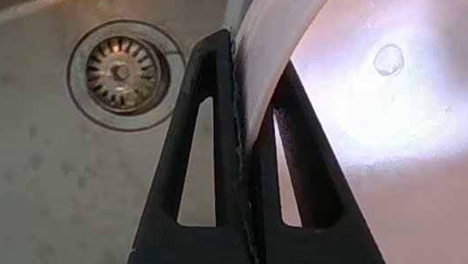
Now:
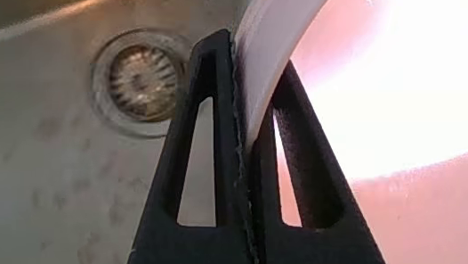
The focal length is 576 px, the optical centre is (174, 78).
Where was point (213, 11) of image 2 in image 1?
[193, 2]
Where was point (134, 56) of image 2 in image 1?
[114, 47]
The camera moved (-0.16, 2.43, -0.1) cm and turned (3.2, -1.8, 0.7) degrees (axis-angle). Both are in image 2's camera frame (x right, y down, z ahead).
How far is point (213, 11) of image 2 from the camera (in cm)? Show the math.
Same point in image 1: (193, 2)
Lens distortion: small
With the camera's turn undone = (193, 2) rotated by (-3.2, 1.8, -0.7) degrees = (210, 34)
Shift in y = 34 - 11 = 23 px
Pixels from centre = 34 - 78 = -44 px
Depth = (focal length × move down - pixels from centre × move ahead) / shift = (576 × 2.43 - (-44) × (-0.1)) / 23 = (1399.68 - 4.4) / 23 = 1395.28 / 23 = 60.7 cm
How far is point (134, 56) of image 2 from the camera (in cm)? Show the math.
Same point in image 1: (114, 47)
Lens distortion: small
With the camera's turn undone = (114, 47) rotated by (-3.2, 1.8, -0.7) degrees = (132, 80)
Shift in y = 80 - 56 = 24 px
Pixels from centre = 80 - 78 = 2 px
Depth = (focal length × move down - pixels from centre × move ahead) / shift = (576 × 2.43 - 2 × (-0.1)) / 24 = (1399.68 - (-0.2)) / 24 = 1399.88 / 24 = 58.3 cm
